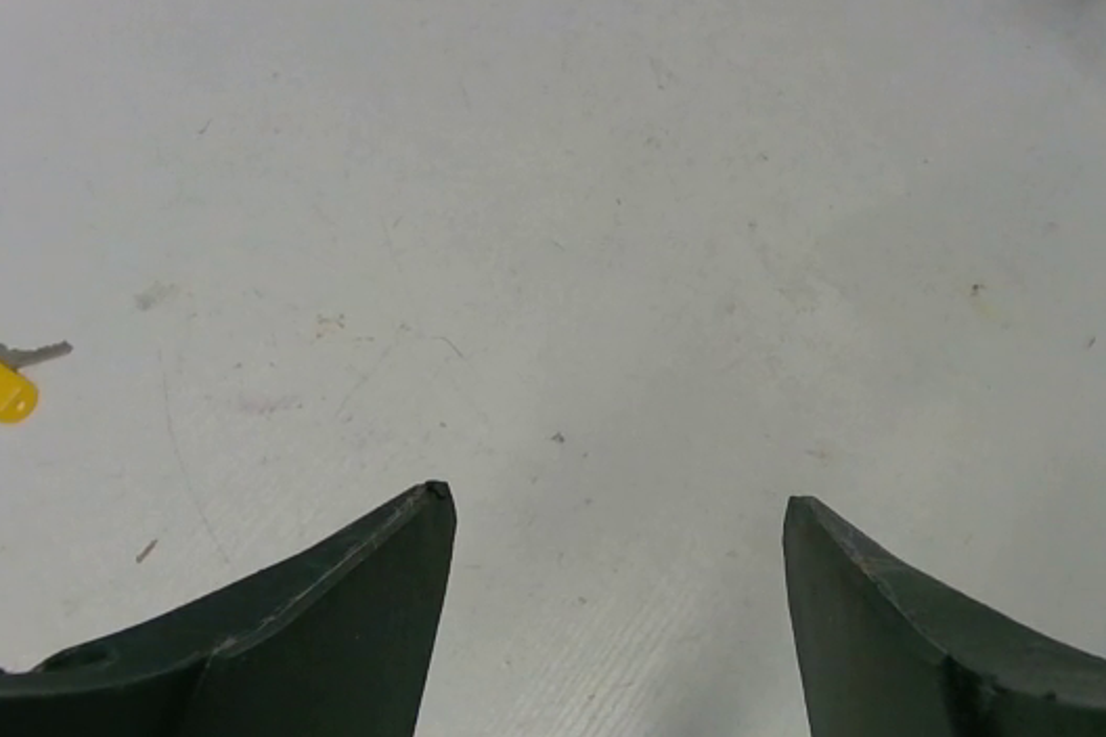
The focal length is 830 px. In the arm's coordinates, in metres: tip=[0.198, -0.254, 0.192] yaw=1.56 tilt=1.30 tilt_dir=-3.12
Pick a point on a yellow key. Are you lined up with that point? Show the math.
Yellow key: at (19, 394)
Going straight down, the gripper lands at: (682, 648)
Error right in the picture ≈ -0.314 m
Error up in the picture ≈ 0.116 m
Picture right, in the arm's axes = (cos(yaw), sin(yaw)) = (cos(1.56), sin(1.56)) = (0.011, 1.000)
Picture up, in the arm's axes = (-sin(yaw), cos(yaw)) = (-1.000, 0.011)
Move = error right · picture right + error up · picture up = -0.314 · (0.011, 1.000) + 0.116 · (-1.000, 0.011) = (-0.119, -0.313) m
New position = tip + move = (0.198, -0.254) + (-0.119, -0.313) = (0.079, -0.567) m
Distance to move = √((-0.119)² + (-0.313)²) = 0.335 m
Lined up (within 0.02 m)? 0.335 ≥ 0.02, so no
